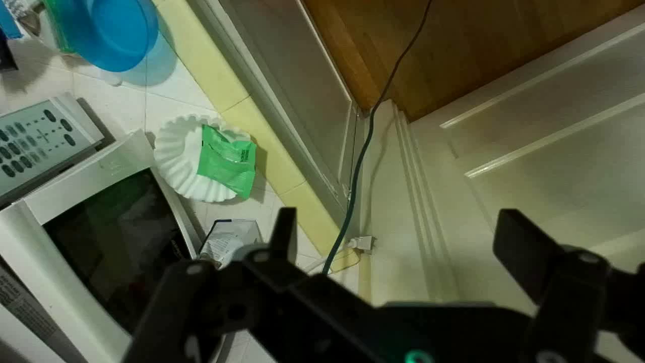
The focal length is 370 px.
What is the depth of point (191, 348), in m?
0.081
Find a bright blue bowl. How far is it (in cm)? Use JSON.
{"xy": [113, 35], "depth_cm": 50.3}
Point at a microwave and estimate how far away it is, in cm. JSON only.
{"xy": [111, 242], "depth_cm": 48.0}
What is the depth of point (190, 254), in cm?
60.0
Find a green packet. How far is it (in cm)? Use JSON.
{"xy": [227, 161], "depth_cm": 54.1}
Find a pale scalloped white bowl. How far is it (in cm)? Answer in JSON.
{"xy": [175, 159], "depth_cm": 56.1}
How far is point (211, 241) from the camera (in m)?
0.564
